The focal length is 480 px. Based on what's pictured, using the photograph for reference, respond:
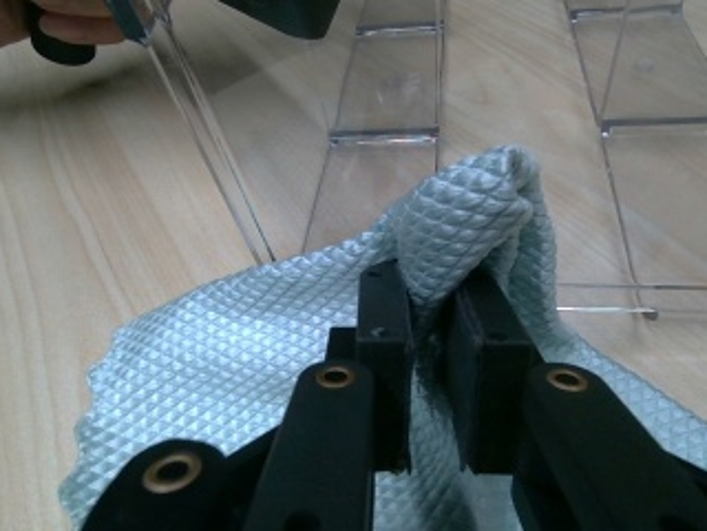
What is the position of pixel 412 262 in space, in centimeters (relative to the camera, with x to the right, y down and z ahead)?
(1.1, -0.1, 9.2)

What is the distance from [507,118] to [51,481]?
0.184 meters

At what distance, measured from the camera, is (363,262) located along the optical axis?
3.93 inches

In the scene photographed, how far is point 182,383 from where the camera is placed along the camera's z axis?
107 millimetres

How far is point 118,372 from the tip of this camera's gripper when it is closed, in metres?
0.071

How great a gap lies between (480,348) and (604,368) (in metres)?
0.040

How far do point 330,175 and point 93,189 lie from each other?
0.303ft

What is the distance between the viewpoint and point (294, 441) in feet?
0.188

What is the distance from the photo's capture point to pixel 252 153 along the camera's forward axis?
19.0 centimetres

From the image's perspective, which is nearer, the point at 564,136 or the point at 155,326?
the point at 155,326

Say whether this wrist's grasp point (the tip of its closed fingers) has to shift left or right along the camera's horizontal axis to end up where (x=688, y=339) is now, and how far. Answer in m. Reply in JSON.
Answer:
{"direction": "right", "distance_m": 0.074}

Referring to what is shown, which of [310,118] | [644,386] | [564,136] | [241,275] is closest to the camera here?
[644,386]

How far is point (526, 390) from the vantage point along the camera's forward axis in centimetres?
6.6

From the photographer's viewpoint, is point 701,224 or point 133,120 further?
point 133,120

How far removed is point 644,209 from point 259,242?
0.125 m

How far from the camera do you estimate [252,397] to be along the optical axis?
0.104 meters

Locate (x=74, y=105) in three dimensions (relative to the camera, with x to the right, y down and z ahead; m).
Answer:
(-0.129, -0.074, 0.227)

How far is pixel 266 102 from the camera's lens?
20.9 centimetres

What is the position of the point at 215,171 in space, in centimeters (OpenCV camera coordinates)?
(-5.2, -3.6, 18.6)

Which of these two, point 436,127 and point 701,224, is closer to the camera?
point 701,224

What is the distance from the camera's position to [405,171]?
0.566 feet

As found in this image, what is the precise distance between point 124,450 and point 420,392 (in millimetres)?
60

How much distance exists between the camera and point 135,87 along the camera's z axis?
231mm

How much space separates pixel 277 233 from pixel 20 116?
0.155m

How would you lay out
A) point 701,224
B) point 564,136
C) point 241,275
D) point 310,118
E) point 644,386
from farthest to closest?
point 310,118 > point 564,136 > point 701,224 > point 241,275 > point 644,386

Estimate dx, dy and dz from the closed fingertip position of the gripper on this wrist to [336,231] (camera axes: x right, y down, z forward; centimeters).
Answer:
(-1.9, -1.8, 4.8)

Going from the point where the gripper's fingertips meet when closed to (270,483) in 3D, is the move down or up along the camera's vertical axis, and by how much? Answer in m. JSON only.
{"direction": "down", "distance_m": 0.017}
